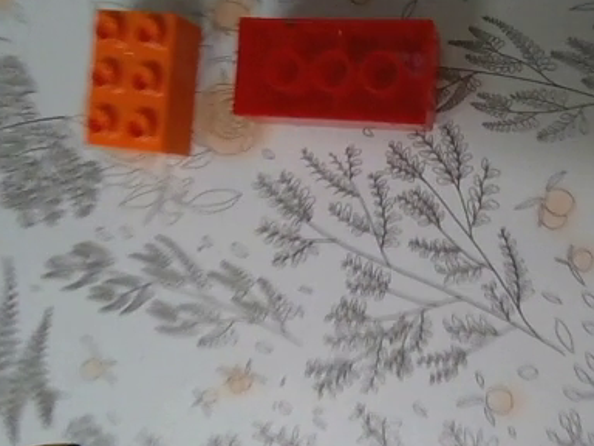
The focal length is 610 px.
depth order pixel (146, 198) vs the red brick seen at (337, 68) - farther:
Pixel (146, 198)
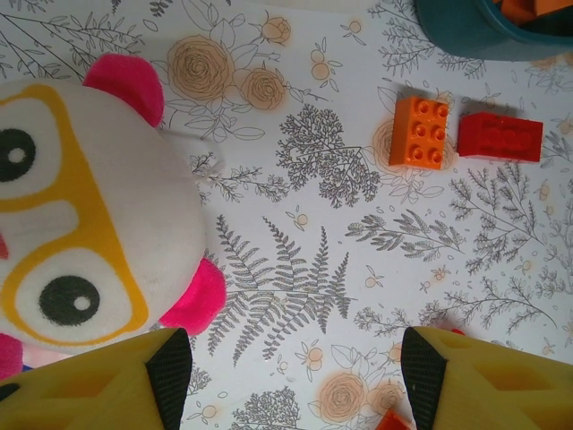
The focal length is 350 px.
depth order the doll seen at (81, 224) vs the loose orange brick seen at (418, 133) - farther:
The loose orange brick
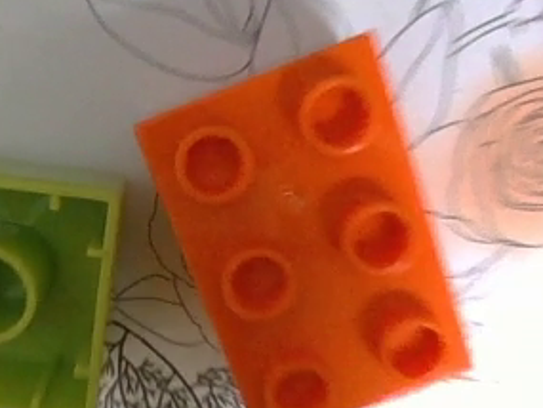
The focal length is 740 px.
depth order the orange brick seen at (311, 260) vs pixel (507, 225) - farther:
Pixel (507, 225)
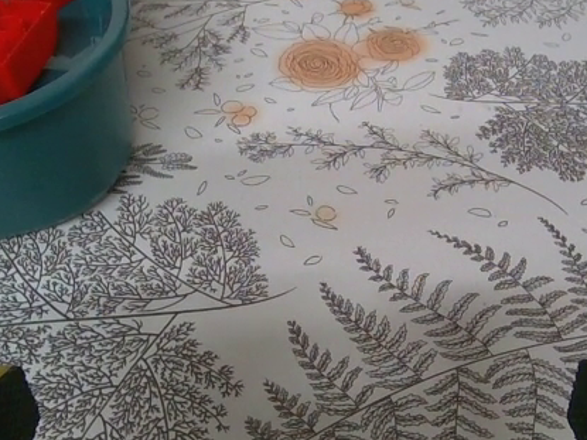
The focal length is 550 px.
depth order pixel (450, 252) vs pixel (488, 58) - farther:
Pixel (488, 58)
